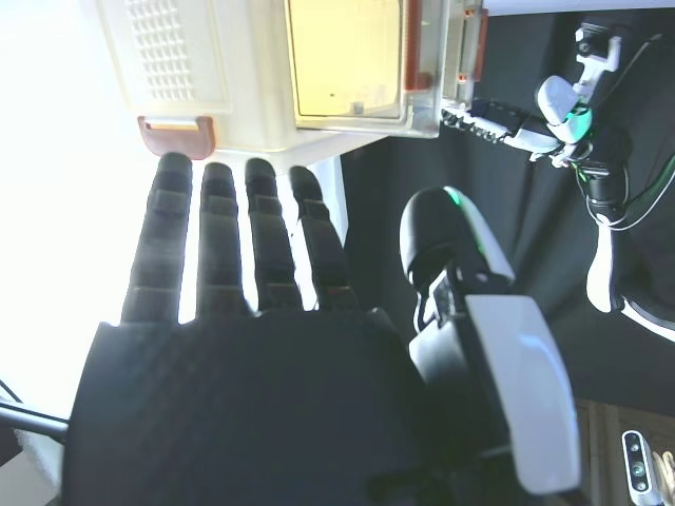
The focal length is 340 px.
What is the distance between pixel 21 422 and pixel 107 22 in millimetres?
356

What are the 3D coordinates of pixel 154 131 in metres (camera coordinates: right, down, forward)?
(-0.130, -0.099, 0.231)

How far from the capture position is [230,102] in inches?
7.97

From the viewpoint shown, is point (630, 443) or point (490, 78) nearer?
point (630, 443)

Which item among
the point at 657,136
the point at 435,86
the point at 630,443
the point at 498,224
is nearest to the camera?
the point at 435,86

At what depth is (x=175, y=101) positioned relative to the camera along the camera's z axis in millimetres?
215

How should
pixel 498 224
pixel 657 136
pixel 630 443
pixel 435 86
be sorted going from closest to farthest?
pixel 435 86, pixel 630 443, pixel 657 136, pixel 498 224

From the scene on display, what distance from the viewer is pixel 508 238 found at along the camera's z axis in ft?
3.034

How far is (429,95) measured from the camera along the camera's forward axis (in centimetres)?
16.7

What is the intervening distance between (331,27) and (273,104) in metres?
0.053

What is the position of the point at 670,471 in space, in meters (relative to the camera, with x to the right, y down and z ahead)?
(0.336, 0.203, 0.314)

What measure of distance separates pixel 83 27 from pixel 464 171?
0.843 metres

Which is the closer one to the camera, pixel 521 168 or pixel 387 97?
pixel 387 97

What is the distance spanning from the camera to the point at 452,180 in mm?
907

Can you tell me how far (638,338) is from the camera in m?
0.885

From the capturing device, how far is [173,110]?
21.9 centimetres

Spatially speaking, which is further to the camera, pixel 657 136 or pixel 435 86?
pixel 657 136

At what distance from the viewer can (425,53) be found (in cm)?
15.8

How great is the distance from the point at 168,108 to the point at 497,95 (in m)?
0.759

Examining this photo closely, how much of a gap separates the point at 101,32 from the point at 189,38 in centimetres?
7.7

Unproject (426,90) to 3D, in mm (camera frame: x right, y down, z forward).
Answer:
(43, -90, 165)

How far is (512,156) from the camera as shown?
2.695 feet

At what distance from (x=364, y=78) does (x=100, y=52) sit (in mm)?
187
